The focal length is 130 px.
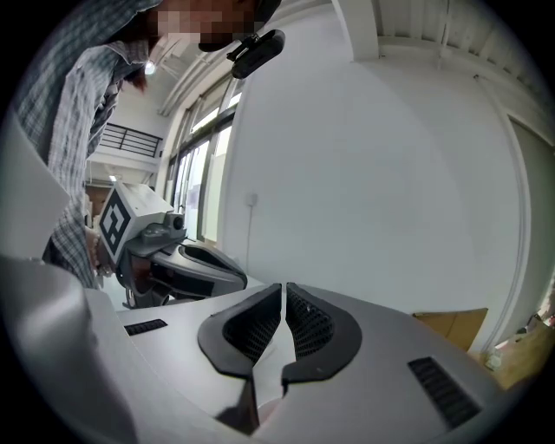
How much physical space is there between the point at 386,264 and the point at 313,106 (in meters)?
0.996

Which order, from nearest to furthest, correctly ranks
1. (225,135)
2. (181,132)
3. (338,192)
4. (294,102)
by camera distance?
(338,192)
(294,102)
(225,135)
(181,132)

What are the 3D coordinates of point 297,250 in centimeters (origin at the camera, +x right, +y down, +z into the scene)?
(7.9, 17.1, 72.3)

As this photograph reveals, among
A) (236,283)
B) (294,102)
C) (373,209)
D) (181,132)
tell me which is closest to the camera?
(236,283)

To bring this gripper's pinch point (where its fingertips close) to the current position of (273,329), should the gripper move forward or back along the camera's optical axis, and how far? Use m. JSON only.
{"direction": "back", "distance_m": 0.022}

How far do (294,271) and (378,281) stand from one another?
44.4 centimetres

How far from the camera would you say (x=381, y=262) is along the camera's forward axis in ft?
1.664

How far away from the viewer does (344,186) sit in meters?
0.602

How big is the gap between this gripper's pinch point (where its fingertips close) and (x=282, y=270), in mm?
710

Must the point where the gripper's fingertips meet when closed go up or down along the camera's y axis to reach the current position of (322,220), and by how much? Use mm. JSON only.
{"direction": "up", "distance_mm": 48}

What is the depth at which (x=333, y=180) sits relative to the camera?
2.067 ft

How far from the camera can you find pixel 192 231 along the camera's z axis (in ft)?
6.707

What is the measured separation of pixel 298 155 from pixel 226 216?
737 millimetres

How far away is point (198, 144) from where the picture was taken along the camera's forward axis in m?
2.065

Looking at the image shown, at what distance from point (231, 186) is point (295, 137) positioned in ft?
2.071

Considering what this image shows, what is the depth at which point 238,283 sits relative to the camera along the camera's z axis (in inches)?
4.81

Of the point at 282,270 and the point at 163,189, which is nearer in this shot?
the point at 282,270

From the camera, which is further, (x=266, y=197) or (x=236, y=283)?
(x=266, y=197)

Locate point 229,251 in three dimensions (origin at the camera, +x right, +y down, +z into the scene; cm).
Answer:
(-44.2, 25.9, 102.3)

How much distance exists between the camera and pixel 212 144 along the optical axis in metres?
1.756

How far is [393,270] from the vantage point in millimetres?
479

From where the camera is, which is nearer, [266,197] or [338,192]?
[338,192]

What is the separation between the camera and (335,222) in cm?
62.3

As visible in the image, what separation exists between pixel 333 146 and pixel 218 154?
177.8cm

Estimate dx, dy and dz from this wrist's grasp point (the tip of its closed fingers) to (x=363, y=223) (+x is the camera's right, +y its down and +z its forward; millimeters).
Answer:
(384, -37, 450)

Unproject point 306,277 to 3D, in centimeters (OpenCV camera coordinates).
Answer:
(13.1, 31.9, 68.8)

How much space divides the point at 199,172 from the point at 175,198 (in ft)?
3.706
